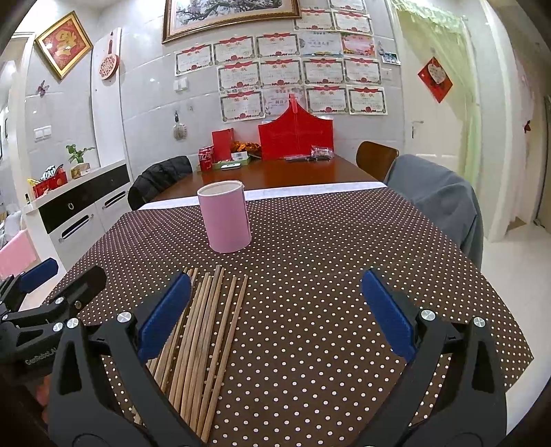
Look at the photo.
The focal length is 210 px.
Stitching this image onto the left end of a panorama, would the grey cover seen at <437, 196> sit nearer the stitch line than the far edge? yes
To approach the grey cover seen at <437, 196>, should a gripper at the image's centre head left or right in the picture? right
